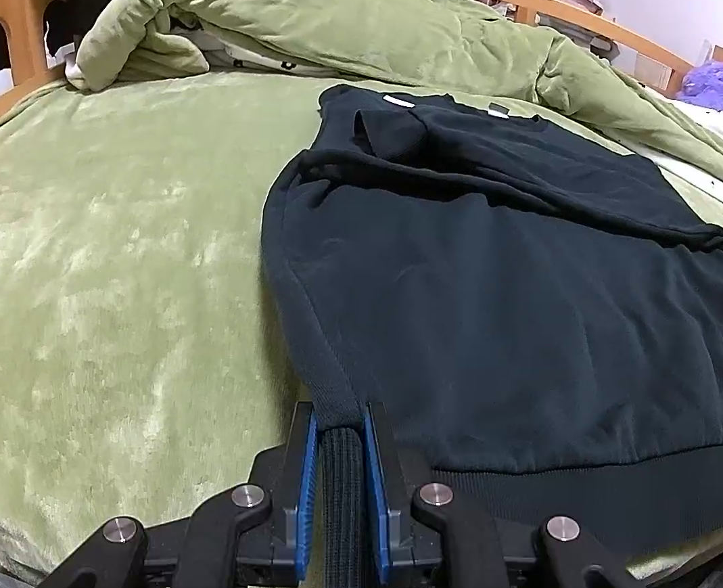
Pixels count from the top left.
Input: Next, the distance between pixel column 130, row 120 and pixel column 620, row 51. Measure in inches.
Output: 93.3 inches.
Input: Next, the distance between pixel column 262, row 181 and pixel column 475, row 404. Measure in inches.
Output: 10.7 inches.
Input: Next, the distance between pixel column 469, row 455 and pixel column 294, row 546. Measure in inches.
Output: 5.2 inches.
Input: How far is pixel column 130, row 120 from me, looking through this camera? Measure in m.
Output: 0.479 meters.
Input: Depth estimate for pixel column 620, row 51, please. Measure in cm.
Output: 166.1 centimeters.
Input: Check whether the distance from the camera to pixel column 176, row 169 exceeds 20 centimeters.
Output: Yes.
